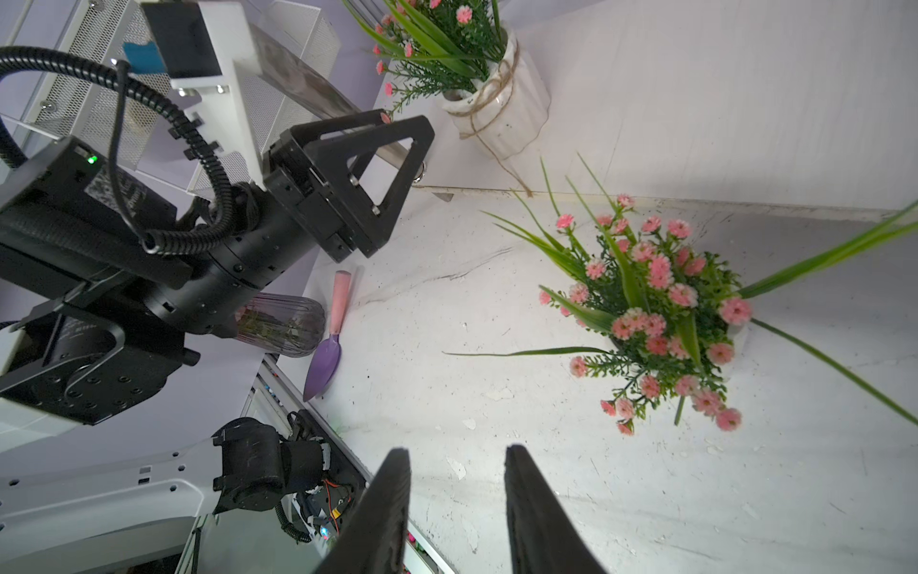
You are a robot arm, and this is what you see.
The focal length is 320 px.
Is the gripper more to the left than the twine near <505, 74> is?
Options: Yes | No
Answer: Yes
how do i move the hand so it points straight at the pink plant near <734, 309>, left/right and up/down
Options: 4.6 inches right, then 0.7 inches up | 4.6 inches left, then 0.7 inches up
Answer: 4.6 inches right, then 0.7 inches up
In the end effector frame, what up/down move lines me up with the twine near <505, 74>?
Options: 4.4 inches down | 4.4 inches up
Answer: 4.4 inches up
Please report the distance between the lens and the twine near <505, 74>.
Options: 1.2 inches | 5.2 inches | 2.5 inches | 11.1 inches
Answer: 11.1 inches
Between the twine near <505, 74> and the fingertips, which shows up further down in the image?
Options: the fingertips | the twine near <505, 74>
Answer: the fingertips
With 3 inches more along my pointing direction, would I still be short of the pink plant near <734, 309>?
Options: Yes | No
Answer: No
